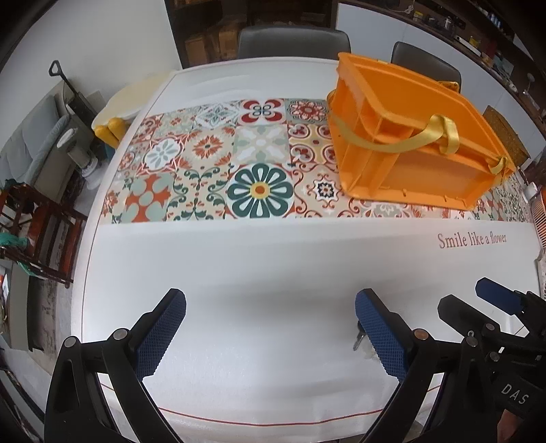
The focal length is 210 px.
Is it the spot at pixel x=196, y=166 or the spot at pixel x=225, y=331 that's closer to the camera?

the spot at pixel x=225, y=331

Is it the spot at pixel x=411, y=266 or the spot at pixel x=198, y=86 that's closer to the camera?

the spot at pixel x=411, y=266

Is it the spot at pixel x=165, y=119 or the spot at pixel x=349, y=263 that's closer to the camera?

the spot at pixel x=349, y=263

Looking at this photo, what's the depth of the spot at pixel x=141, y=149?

about 34.1 cm

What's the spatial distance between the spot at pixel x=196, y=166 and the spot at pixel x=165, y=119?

about 19.9 cm

